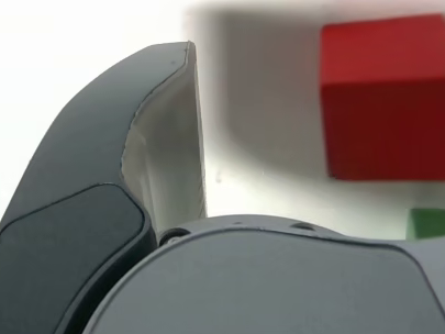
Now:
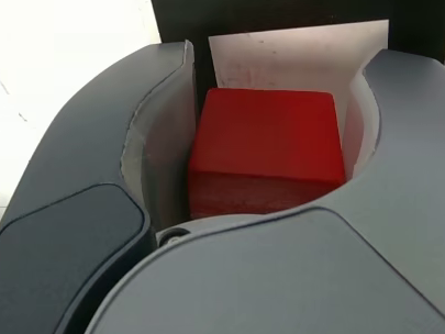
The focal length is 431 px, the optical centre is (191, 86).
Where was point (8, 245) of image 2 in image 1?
on the gripper
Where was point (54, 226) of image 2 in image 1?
on the gripper
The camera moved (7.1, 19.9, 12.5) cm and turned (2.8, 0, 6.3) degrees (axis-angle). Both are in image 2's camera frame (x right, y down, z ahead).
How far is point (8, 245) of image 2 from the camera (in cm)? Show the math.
Match in image 1: it moves with the camera, so can't triangulate
Estimated depth ~ 6.7 cm
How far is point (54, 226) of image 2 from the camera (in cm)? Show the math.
Match in image 1: it moves with the camera, so can't triangulate
Estimated depth ~ 6.9 cm
